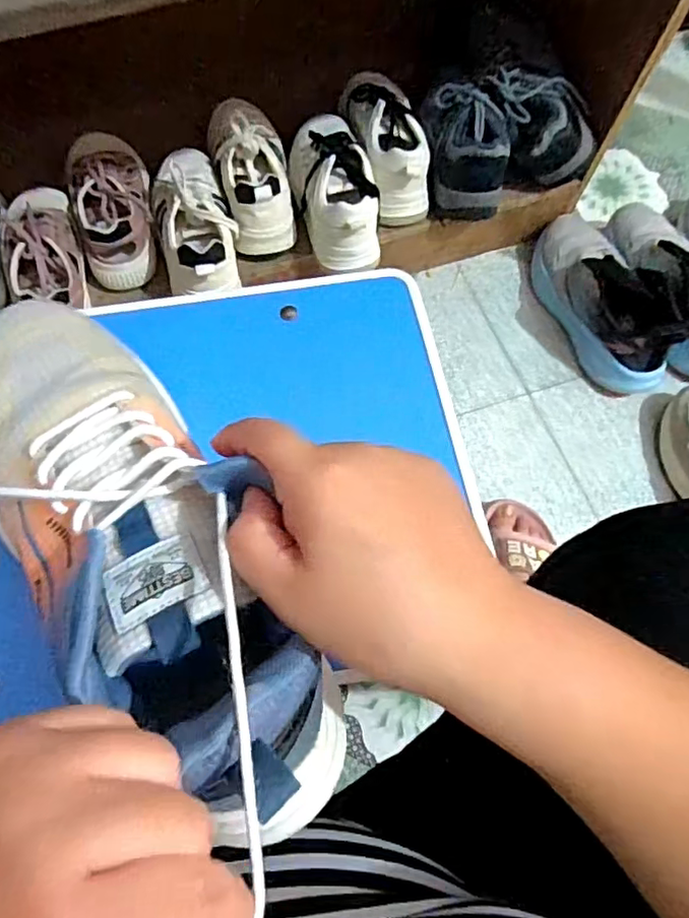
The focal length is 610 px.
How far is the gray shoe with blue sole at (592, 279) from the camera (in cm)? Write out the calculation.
Opposite edges: (534, 244), (664, 378)
Actual size across the line of sight: about 26.1 cm
Apparent size = sqrt((664 - 534)^2 + (378 - 244)^2) = 187 px
Depth = focal length * actual size / apparent size = 610 * 26.1 / 187 = 85.1 cm
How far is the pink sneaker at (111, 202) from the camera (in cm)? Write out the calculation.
Opposite edges: (100, 131), (124, 291)
Actual size across the line of sight: about 21.0 cm
Apparent size = sqrt((124 - 100)^2 + (291 - 131)^2) = 162 px
Depth = focal length * actual size / apparent size = 610 * 21.0 / 162 = 79.1 cm
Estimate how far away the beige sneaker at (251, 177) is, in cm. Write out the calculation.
Opposite edges: (231, 97), (277, 255)
Actual size across the line of sight: about 21.4 cm
Apparent size = sqrt((277 - 231)^2 + (255 - 97)^2) = 165 px
Depth = focal length * actual size / apparent size = 610 * 21.4 / 165 = 79.1 cm
